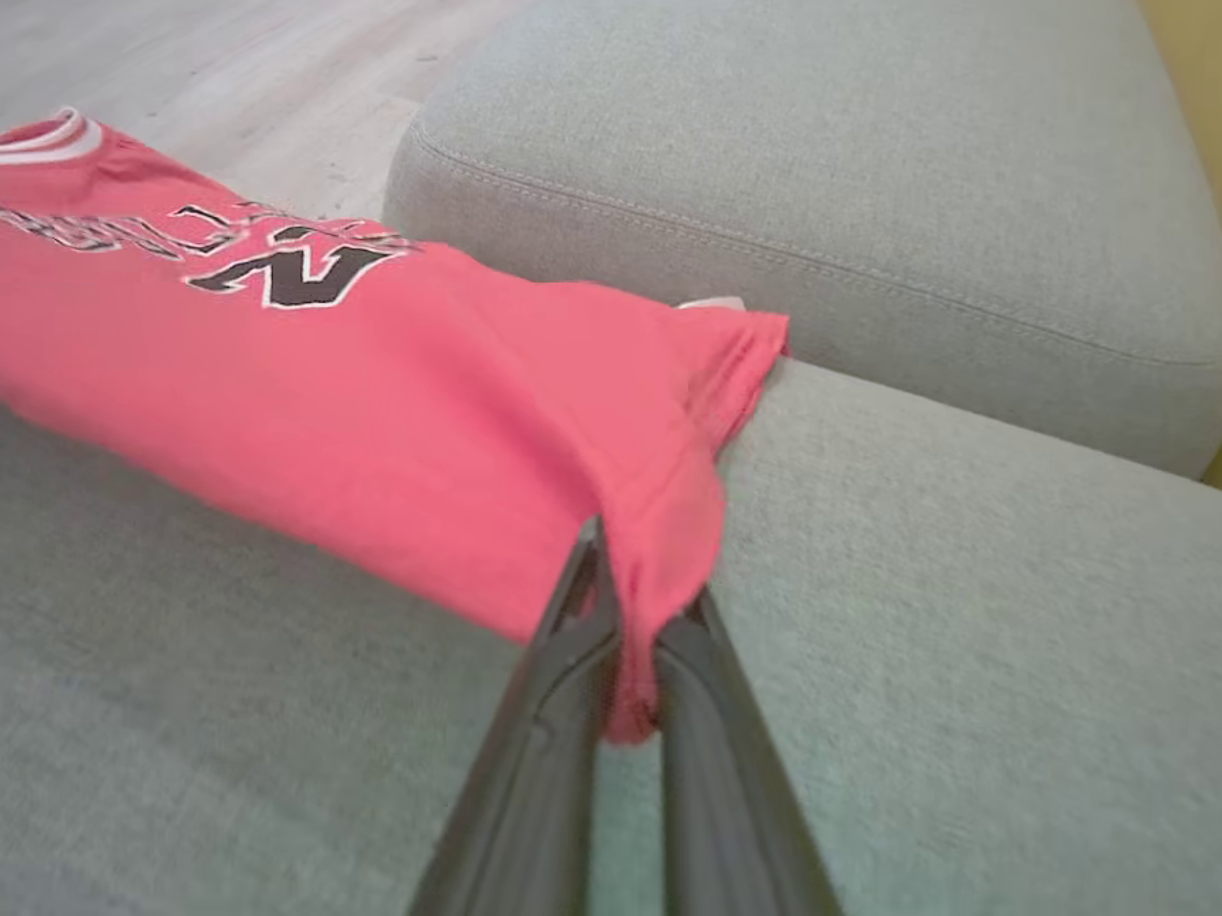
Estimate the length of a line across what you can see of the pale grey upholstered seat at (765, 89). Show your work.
Physical size ~ 49.5 cm
Opposite edges: (520, 15), (1217, 226)
Size in pixels = sqrt((1217 - 520)**2 + (226 - 15)**2) = 728 px
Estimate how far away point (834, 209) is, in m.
0.385
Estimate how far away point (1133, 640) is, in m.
0.208
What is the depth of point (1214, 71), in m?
0.552
